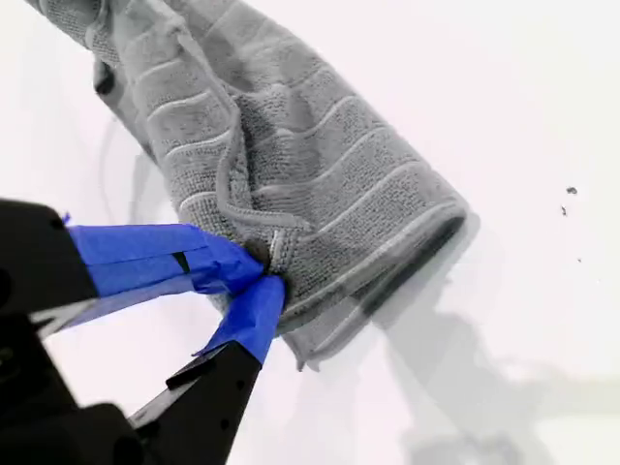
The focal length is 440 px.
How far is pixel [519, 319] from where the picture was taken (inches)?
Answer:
7.2 in.
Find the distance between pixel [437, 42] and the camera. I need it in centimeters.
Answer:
19.4 cm.
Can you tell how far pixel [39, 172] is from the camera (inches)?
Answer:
18.9 in.
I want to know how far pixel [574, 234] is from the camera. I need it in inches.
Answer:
6.7 in.
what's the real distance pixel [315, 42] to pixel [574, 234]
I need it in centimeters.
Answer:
15.7 cm.
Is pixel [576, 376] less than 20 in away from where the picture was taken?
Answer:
Yes.
